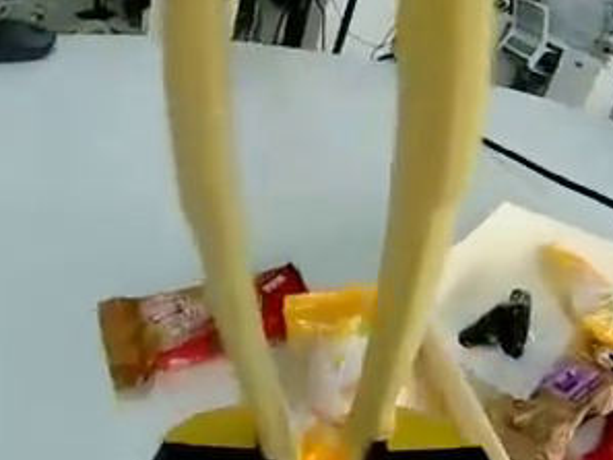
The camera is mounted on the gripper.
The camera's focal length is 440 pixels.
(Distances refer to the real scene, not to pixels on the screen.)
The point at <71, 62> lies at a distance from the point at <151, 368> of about 12.8in.
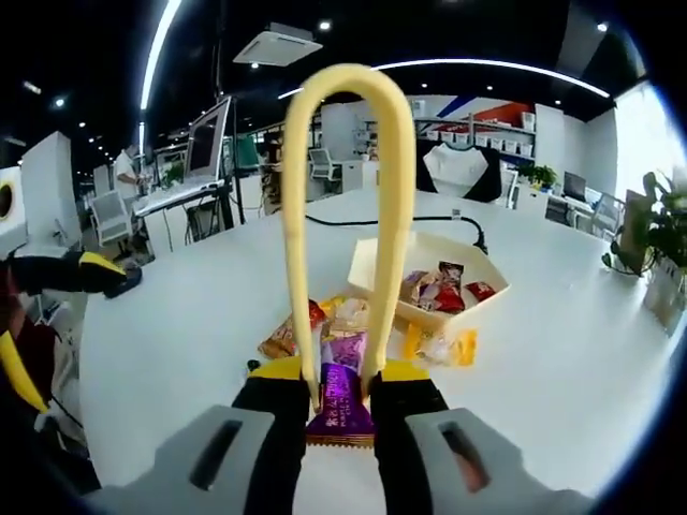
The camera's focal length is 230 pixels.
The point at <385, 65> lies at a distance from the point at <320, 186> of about 97.7in.
